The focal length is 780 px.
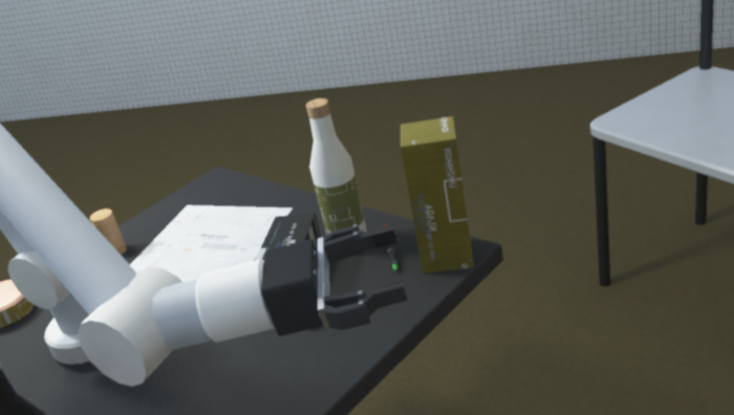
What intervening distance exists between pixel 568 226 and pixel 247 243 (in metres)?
1.322

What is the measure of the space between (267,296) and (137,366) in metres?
0.141

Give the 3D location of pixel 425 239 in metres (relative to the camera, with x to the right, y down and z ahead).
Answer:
(0.077, 0.042, 1.038)

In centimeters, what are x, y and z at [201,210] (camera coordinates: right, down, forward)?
(-28.8, 0.5, 134.4)

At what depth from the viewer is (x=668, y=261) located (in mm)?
2072

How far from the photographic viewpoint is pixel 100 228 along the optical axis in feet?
4.034

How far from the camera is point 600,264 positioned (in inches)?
78.76

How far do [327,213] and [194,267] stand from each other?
237mm

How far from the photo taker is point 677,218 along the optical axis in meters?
2.229

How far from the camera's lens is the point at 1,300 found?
113.8cm

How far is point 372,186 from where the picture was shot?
271.6cm

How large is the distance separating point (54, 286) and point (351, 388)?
0.392m

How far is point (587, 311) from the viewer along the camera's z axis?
195.8 centimetres

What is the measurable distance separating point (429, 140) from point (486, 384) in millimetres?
989

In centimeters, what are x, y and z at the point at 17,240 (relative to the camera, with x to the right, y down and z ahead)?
(-44.0, 4.2, 96.3)

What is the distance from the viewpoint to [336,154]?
3.515 feet

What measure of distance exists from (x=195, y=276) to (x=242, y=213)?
6.98 inches

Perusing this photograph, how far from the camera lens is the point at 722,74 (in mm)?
1912
